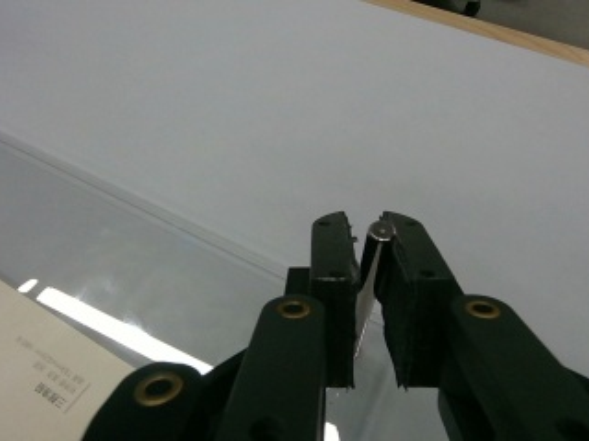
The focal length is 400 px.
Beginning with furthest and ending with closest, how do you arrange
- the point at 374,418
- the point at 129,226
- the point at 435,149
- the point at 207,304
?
the point at 435,149 > the point at 129,226 > the point at 207,304 > the point at 374,418

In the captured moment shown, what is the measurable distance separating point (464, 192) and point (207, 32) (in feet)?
0.626

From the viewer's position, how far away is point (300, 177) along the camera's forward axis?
18.6cm

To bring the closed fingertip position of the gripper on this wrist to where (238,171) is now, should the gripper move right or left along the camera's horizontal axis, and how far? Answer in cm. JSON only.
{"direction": "left", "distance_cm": 4.4}

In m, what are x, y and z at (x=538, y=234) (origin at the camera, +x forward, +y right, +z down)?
(0.167, 0.108, 0.006)

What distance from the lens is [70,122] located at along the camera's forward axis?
0.680ft

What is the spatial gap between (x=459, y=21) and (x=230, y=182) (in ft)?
0.804

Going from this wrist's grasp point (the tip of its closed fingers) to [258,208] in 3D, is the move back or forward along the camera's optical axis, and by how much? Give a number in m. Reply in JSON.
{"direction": "forward", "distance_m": 0.064}

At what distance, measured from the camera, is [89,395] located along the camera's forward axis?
13.0cm

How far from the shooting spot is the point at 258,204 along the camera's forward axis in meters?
0.176

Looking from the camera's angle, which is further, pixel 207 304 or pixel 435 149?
pixel 435 149

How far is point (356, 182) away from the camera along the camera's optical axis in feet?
0.605

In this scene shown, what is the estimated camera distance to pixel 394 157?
0.639 ft

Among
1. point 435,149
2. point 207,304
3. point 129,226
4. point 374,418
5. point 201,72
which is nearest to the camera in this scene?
point 374,418

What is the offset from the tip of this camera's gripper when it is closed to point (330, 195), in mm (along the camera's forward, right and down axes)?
(69, -2, -18)

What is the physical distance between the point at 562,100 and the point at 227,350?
0.236m

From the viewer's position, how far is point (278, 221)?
17.1 centimetres

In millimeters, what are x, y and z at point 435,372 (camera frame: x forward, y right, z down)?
(77, 28, 30)

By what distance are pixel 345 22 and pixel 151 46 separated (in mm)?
127

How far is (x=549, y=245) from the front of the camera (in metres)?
0.164

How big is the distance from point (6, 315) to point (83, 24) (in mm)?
198

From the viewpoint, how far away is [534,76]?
241mm

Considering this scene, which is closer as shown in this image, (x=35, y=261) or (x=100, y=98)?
(x=35, y=261)

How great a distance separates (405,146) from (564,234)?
0.083 m

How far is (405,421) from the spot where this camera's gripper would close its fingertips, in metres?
0.061

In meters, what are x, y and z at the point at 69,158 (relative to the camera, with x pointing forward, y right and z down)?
(0.192, -0.103, -0.028)

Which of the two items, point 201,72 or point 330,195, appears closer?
point 330,195
